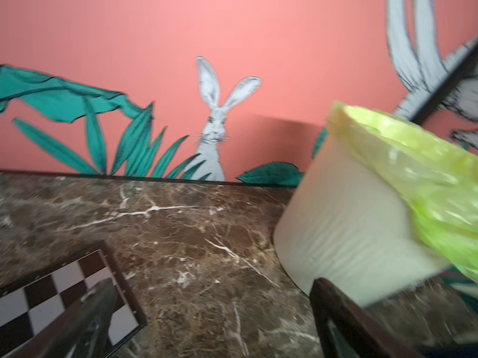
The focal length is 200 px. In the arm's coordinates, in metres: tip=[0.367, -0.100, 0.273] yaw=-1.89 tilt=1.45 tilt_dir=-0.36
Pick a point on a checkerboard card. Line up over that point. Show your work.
Checkerboard card: pixel (36, 303)
Where the gripper would land: below the picture
Error right in the picture ≈ -0.162 m
Error up in the picture ≈ 0.074 m
Picture right, in the arm's axes = (cos(yaw), sin(yaw)) = (cos(-1.89), sin(-1.89)) = (-0.314, -0.949)
Picture up, in the arm's axes = (-sin(yaw), cos(yaw)) = (0.949, -0.314)
Move = error right * picture right + error up * picture up = -0.162 * (-0.314, -0.949) + 0.074 * (0.949, -0.314) = (0.121, 0.131) m
New position = tip + move = (0.367, -0.100) + (0.121, 0.131) = (0.488, 0.031) m
Distance to move = sqrt(0.121^2 + 0.131^2) = 0.178 m
Lined up already (within 0.02 m)? 0.178 >= 0.02, so no
